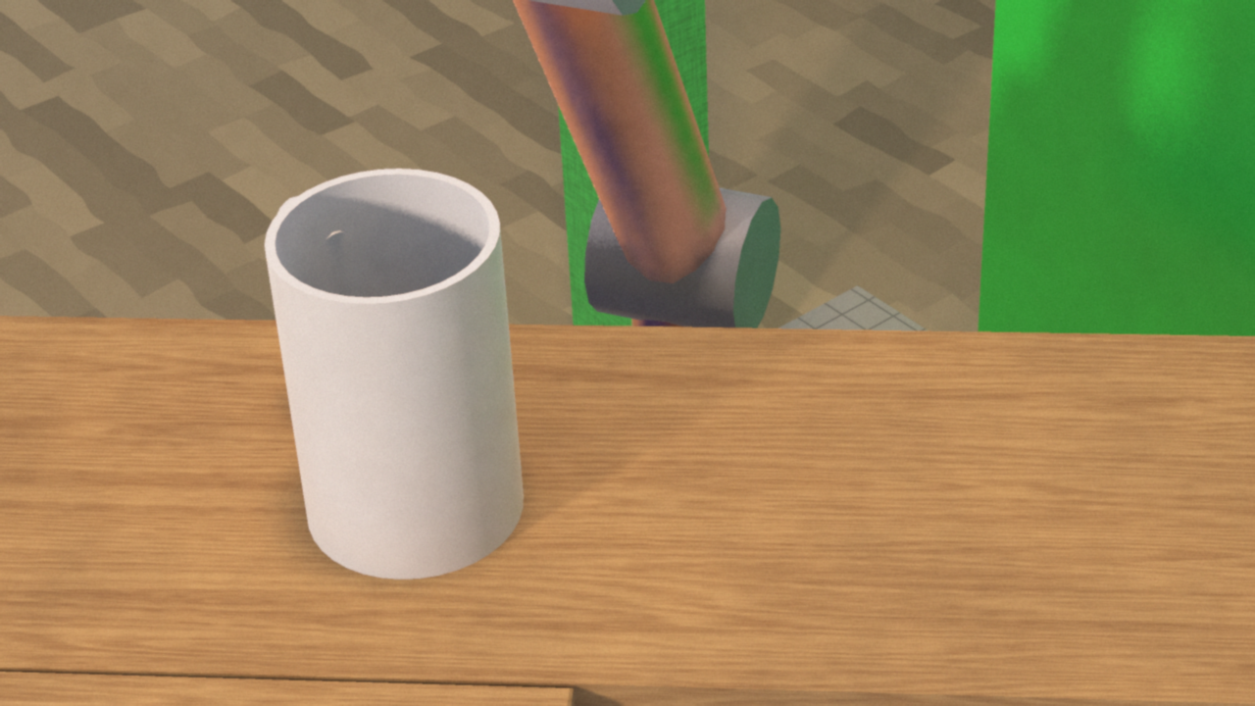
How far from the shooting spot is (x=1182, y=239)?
122.7cm

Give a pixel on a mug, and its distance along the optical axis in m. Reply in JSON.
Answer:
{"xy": [398, 370], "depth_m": 0.739}

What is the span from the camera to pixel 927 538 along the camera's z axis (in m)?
0.794

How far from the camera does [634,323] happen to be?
1.057 meters

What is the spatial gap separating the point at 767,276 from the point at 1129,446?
25.8 cm

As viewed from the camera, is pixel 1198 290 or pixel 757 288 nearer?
pixel 757 288

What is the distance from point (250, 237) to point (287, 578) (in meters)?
2.007

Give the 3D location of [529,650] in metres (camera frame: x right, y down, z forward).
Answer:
(-0.029, 0.090, 0.761)

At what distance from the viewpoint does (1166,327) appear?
49.74 inches

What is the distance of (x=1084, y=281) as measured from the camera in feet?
4.262

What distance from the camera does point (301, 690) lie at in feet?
2.467

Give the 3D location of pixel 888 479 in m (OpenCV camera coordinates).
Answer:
(0.085, 0.041, 0.818)

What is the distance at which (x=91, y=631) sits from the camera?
77.6 cm

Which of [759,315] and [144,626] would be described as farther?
[759,315]

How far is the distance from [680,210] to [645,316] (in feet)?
0.257

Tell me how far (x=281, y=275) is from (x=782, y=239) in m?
2.005

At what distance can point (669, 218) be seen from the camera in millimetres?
974
